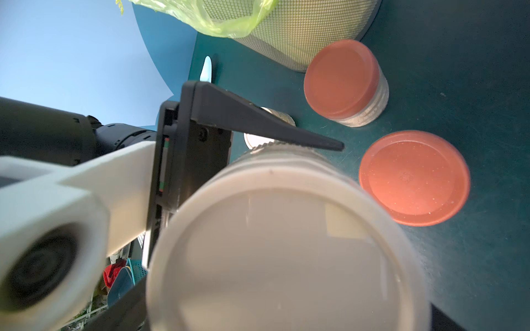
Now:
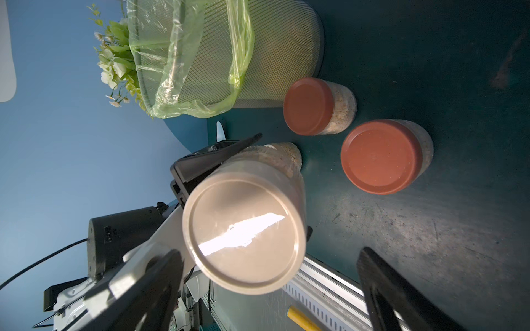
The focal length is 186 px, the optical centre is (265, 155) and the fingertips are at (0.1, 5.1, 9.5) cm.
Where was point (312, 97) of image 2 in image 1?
[354, 71]
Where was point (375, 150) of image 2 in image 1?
[413, 169]
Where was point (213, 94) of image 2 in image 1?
[223, 5]
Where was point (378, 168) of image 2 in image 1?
[406, 192]
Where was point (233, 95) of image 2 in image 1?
[254, 18]
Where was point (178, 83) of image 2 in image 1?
out of view
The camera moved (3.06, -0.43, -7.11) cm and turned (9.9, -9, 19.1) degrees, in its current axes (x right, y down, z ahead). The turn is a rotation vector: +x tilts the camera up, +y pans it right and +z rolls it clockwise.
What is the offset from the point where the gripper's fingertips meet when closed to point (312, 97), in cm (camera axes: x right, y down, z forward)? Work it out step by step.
In image 1: (354, 71)
Lens distortion: small
With the camera's turn undone = (354, 71) rotated by (-9.9, 9, -19.1) degrees = (356, 73)
Disparity in x = 356 - 312 = 44 px
Pixels from centre = 356 - 265 = 91 px
Depth = (focal length * move right - pixels from centre * move ahead) / disparity = (186 * 3.06 - 91 * (-7.11)) / 44 = (569.16 - (-647.01)) / 44 = 1216.17 / 44 = 27.6 cm
Right of the camera ~ 7.0 cm
Down from the camera ~ -8.1 cm
From the fingertips = (right, down, depth) - fingertips = (7.0, -8.1, 27.6) - (0.1, 5.1, 9.5) = (6.9, -13.2, 18.1) cm
Is that point where the fingertips would close? no
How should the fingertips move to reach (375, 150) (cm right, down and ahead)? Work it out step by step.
In image 1: (413, 169)
Lens distortion: small
With the camera's turn undone = (413, 169) rotated by (-9.9, 9, -19.1) degrees = (470, 143)
Disparity in x = 470 - 375 = 95 px
Pixels from centre = 470 - 265 = 205 px
Depth = (focal length * move right - pixels from centre * move ahead) / disparity = (186 * 3.06 - 205 * (-7.11)) / 95 = (569.16 - (-1457.55)) / 95 = 2026.71 / 95 = 21.3 cm
Right of the camera = (x - centre x) * depth / focal length = (375 - 265) * 21.3 / 186 = 12.6 cm
Down from the camera = (y - centre y) * depth / focal length = (150 - 155) * 21.3 / 186 = -0.6 cm
From the fingertips = (right, down, depth) - fingertips = (12.6, -0.6, 21.3) - (0.1, 5.1, 9.5) = (12.5, -5.7, 11.8) cm
Is that point where the fingertips would close? no
